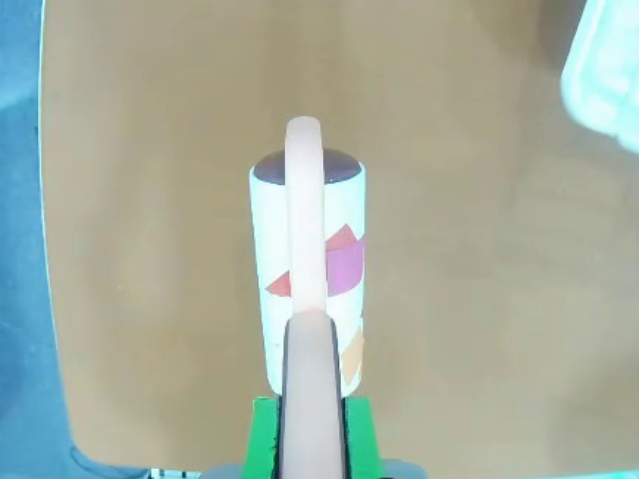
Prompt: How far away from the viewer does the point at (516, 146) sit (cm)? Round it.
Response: 39 cm.

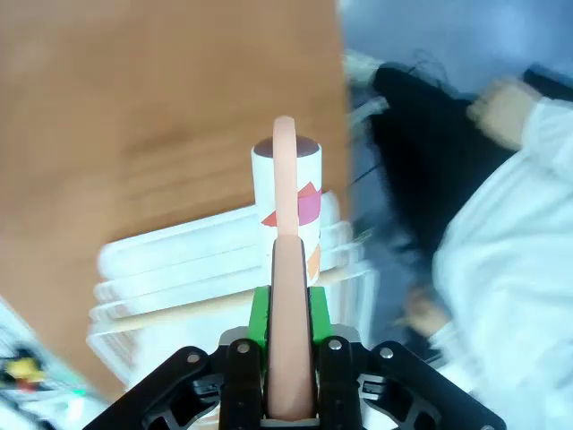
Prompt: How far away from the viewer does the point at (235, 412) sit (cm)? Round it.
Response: 8 cm.

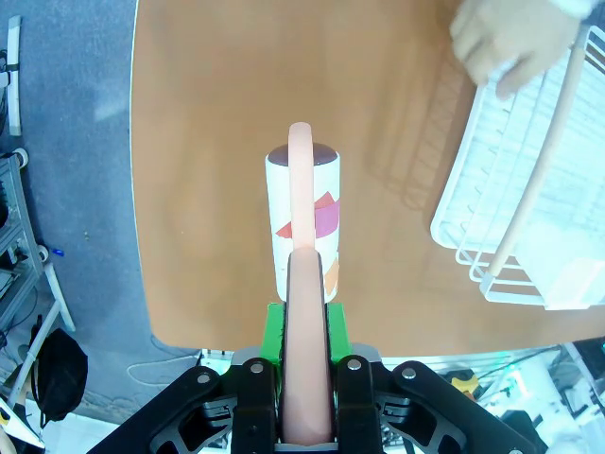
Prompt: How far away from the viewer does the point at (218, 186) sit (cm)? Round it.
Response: 39 cm.

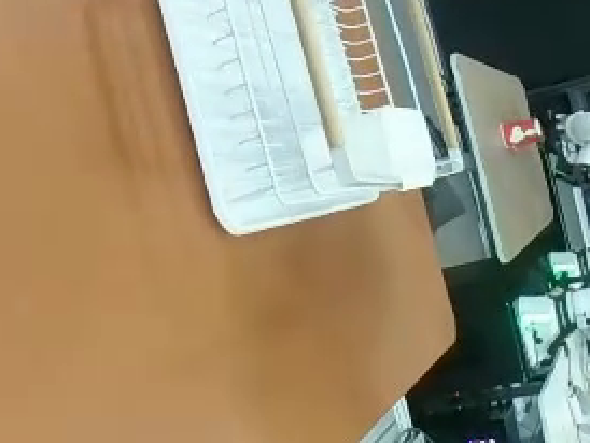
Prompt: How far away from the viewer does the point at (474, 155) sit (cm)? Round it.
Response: 208 cm.

